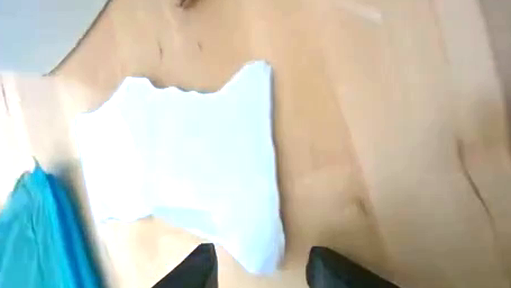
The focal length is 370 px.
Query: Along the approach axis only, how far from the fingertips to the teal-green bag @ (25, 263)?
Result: 7.8 centimeters
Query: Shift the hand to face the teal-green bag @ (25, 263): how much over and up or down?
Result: left by 12.9 centimeters; down by 4.6 centimeters
